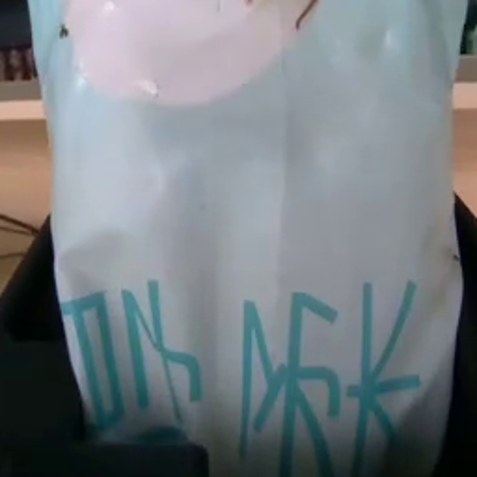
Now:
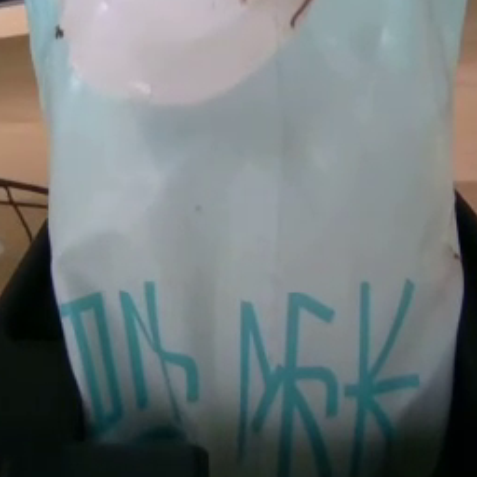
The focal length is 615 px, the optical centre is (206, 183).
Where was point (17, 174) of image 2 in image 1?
out of view
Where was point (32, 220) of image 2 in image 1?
out of view
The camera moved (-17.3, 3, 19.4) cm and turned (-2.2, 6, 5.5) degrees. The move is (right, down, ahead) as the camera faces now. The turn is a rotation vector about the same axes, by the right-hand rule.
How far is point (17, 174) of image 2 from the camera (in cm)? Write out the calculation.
Match in image 1: out of view, so can't triangulate
Estimated depth ≈ 54.4 cm
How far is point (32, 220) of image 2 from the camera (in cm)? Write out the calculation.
Match in image 1: out of view, so can't triangulate
Estimated depth ≈ 51.5 cm
